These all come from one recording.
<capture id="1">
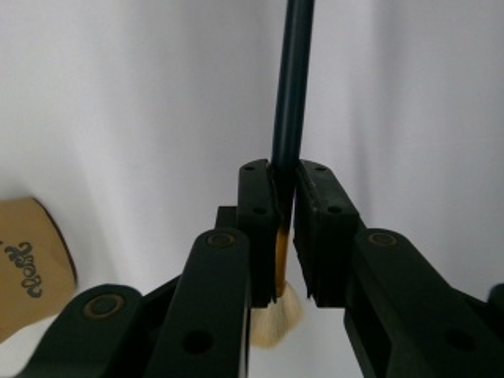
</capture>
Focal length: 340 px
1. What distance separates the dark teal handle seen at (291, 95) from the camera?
approx. 87 mm
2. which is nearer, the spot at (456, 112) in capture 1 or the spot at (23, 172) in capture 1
the spot at (456, 112) in capture 1
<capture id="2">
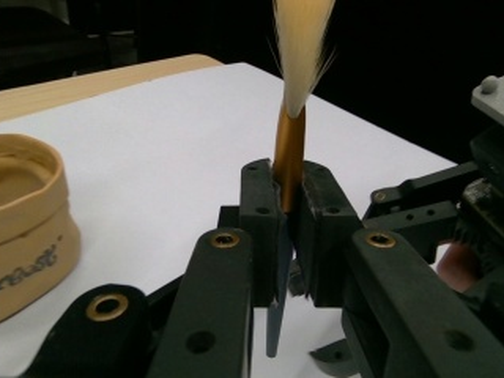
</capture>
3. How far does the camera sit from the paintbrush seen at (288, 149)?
approx. 94 mm
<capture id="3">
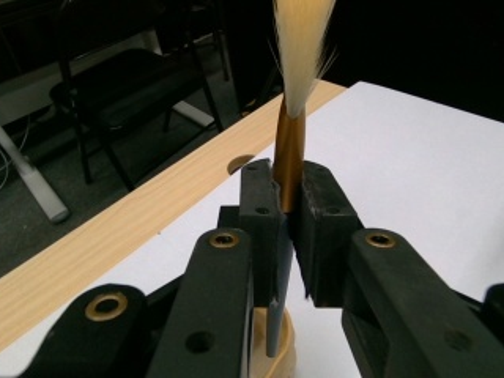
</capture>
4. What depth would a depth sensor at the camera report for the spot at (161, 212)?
approx. 415 mm
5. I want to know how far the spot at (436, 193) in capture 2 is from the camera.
approx. 178 mm
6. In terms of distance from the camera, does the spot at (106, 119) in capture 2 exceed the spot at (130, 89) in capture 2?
no
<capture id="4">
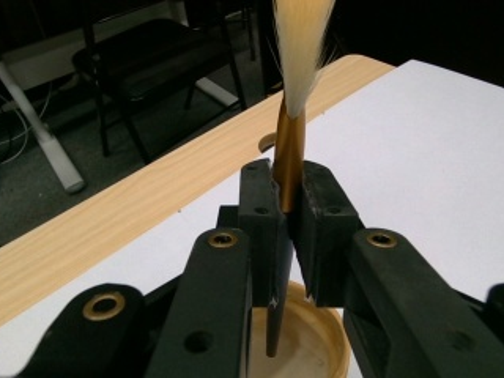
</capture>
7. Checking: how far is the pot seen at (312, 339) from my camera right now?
approx. 183 mm
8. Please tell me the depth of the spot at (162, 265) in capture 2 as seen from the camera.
approx. 242 mm
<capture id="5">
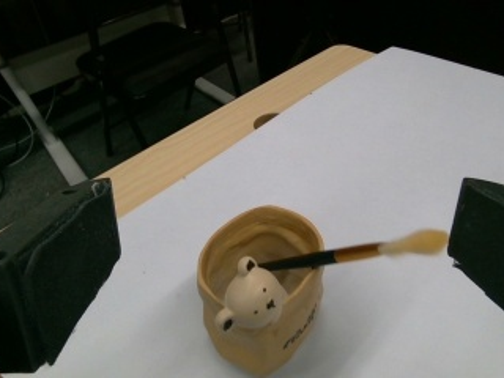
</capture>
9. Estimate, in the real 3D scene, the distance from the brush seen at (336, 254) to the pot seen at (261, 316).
approx. 51 mm
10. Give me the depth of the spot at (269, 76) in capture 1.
approx. 161 mm
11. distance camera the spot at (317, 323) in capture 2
approx. 229 mm
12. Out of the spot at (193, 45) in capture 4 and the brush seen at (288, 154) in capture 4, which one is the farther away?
the spot at (193, 45) in capture 4
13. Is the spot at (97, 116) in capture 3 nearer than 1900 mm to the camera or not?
yes
